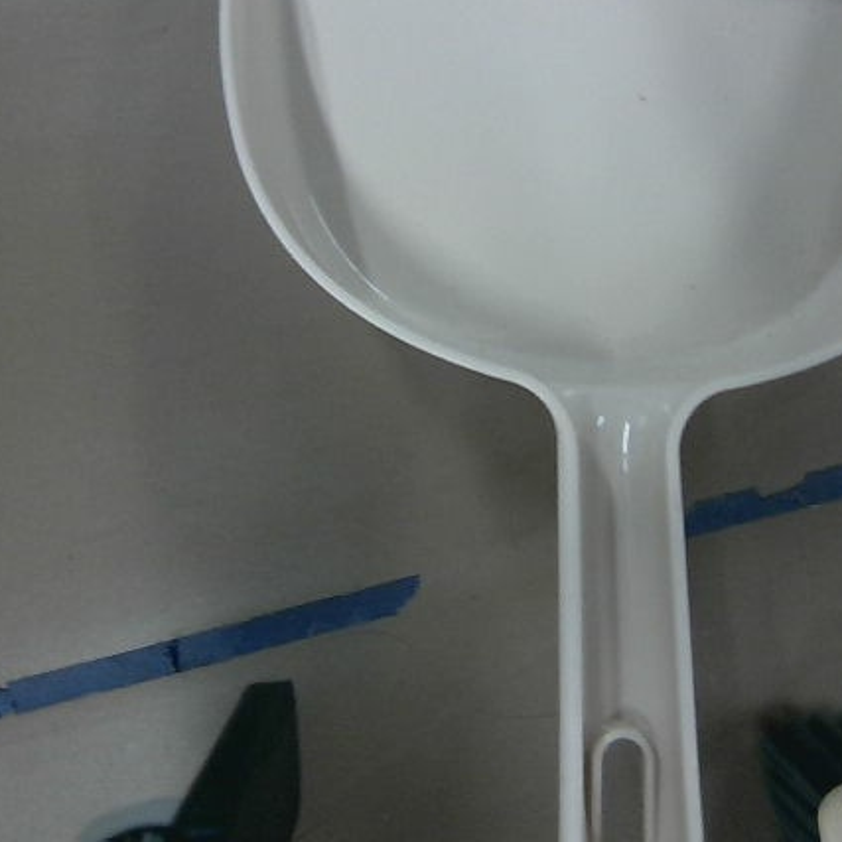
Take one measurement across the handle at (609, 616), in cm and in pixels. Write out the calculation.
Real size ≈ 2.9 cm
Opposite edges: (561, 617), (688, 615)
Apparent size = √((688 - 561)² + (617 - 615)²) = 127 px
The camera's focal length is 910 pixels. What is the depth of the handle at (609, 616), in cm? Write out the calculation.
Distance = focal length · real size / apparent size = 910 · 2.9 / 127 = 20.8 cm
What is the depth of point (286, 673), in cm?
28.2
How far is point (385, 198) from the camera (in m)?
0.298
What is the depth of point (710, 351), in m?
0.293
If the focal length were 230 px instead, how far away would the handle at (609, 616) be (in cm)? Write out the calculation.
Distance = focal length · real size / apparent size = 230 · 2.9 / 127 = 5.3 cm
